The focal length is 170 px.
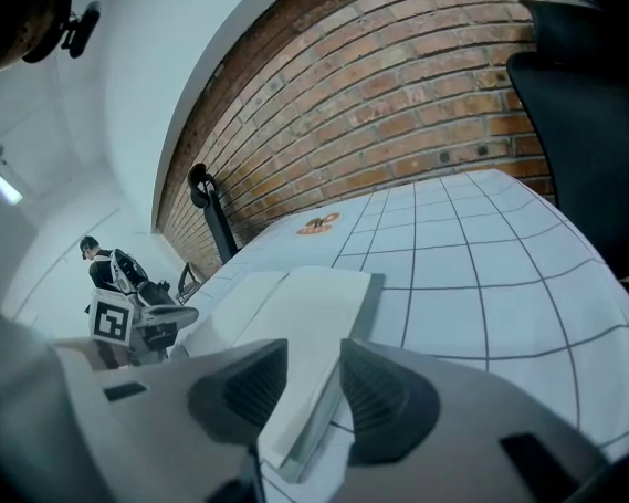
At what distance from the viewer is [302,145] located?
0.517m

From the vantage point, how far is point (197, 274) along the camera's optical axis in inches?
92.43

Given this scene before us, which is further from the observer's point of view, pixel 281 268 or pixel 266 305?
pixel 281 268

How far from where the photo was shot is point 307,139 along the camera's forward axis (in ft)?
1.629

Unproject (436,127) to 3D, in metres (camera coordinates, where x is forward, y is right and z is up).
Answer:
(0.319, 0.317, 0.323)

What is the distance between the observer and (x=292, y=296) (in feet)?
0.765

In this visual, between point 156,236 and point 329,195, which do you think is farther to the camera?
point 156,236

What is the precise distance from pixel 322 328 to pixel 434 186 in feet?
1.270

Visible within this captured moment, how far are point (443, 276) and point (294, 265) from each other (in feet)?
0.802

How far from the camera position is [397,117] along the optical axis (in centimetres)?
35.0

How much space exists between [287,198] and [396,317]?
64.6cm

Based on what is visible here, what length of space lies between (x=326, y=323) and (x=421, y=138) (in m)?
0.505

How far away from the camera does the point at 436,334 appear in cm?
11.0

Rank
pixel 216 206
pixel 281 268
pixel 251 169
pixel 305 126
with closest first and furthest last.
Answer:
pixel 281 268, pixel 305 126, pixel 216 206, pixel 251 169

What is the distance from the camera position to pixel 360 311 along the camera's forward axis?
6.55 inches

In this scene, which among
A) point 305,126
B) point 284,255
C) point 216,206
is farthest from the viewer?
point 216,206

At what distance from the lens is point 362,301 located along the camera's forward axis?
0.578 ft

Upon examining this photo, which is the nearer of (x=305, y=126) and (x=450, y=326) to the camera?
(x=450, y=326)

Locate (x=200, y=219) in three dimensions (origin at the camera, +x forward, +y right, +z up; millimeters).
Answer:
(1186, -929, 268)

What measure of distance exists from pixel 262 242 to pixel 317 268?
14.15 inches

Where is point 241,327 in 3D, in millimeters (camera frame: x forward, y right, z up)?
(224, -110, -115)

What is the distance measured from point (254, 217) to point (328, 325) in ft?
2.686

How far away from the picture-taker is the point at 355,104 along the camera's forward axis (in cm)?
37.1
